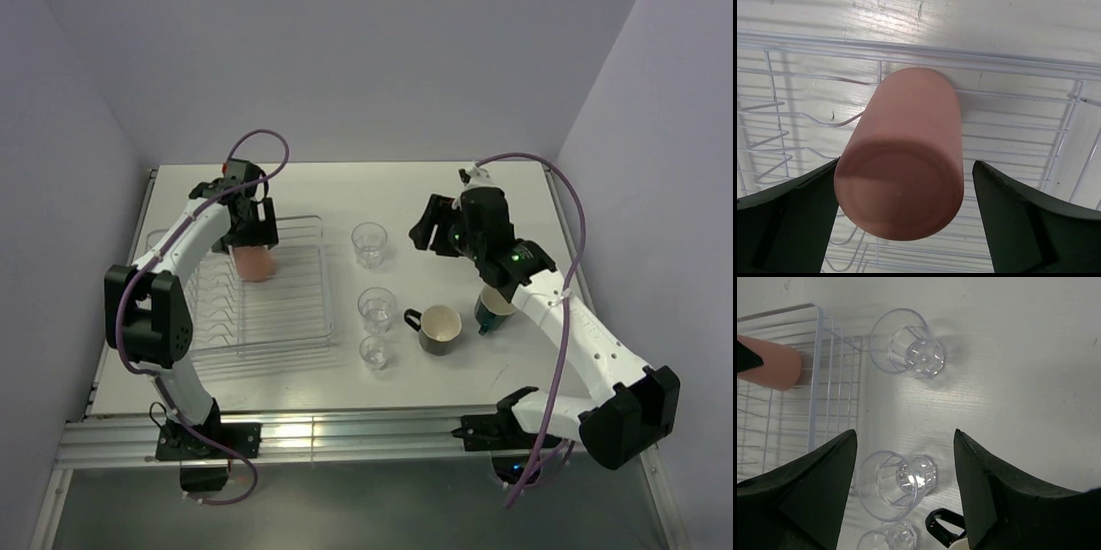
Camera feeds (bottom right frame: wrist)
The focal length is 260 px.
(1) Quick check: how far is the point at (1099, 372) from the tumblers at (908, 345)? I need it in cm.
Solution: around 26.1 cm
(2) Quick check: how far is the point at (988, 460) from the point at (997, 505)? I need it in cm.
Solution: around 2.8 cm
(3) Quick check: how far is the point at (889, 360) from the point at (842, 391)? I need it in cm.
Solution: around 10.7 cm
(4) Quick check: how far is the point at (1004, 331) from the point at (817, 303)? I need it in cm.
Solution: around 36.4 cm
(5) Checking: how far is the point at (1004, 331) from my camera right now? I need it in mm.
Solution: around 359 mm
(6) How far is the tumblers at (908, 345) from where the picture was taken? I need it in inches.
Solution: around 16.4 in
